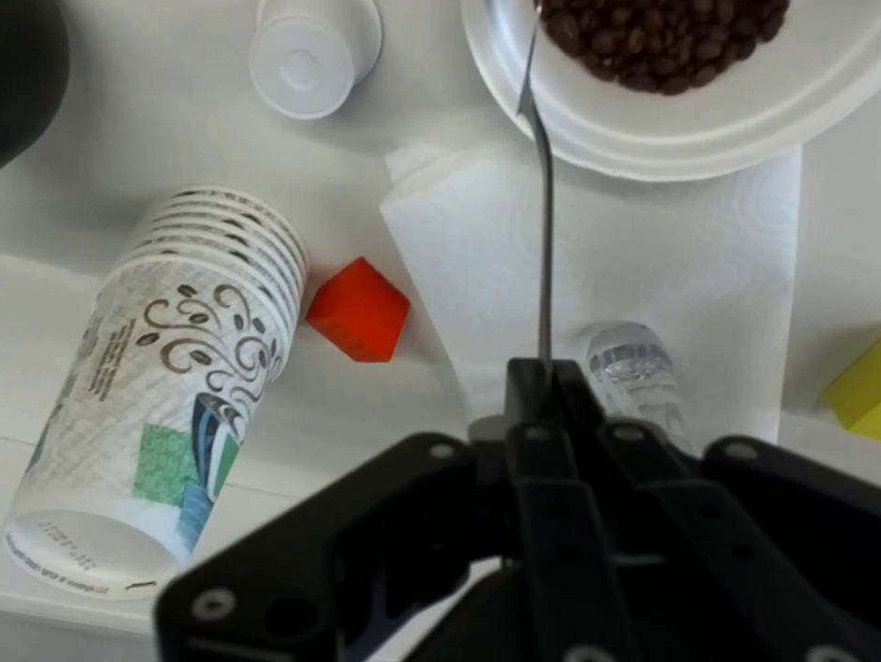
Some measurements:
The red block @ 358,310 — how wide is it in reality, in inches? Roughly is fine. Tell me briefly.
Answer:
The breadth of the red block @ 358,310 is about 2 in.
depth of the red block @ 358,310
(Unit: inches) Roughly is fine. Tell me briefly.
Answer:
The depth of the red block @ 358,310 is 14 in.
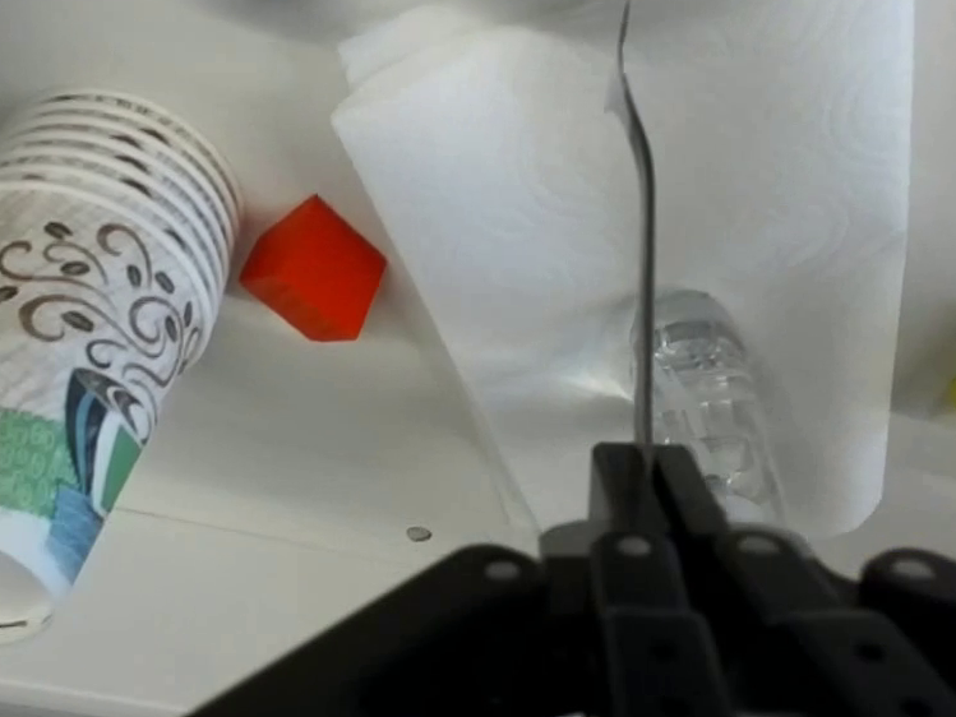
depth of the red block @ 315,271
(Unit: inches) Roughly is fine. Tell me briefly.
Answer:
The depth of the red block @ 315,271 is 14 in.
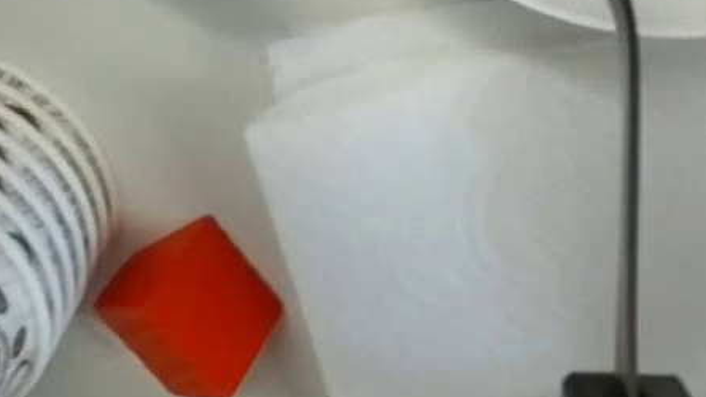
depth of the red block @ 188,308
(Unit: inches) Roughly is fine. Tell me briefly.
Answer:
The depth of the red block @ 188,308 is 13 in.
